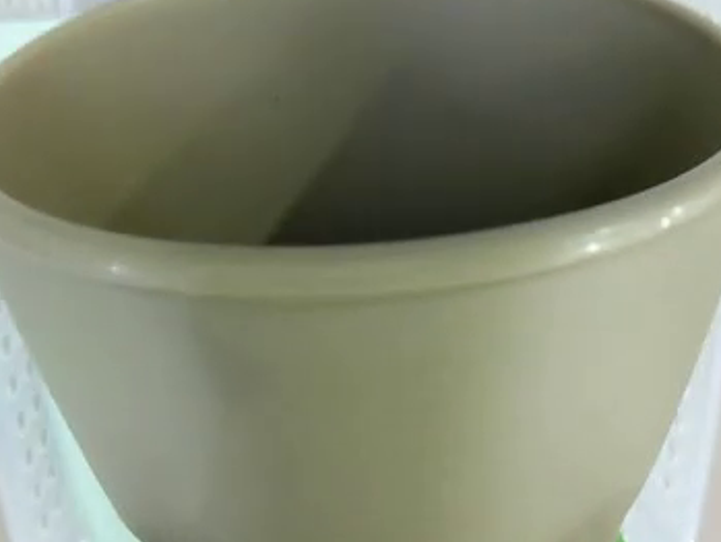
Question: If you stretched a string from pixel (306, 514) straight to pixel (412, 305), how long would it be in mm? Digits only.
Answer: 26

Question: How far off is pixel (412, 305) from whoever took this picture in mm? Digits only.
Answer: 52

Question: What's the distance to pixel (455, 296) from the camera position in mm? Digits only.
Answer: 52

Question: What is the distance between the camera and pixel (116, 387) in mm? Digits only.
Answer: 62

Question: For the log: distance between pixel (717, 433) and pixel (455, 296) in mm? Digits only.
Answer: 286

Question: How far into the scene is pixel (238, 267), counting from the camera in mm? Digits only.
Answer: 52

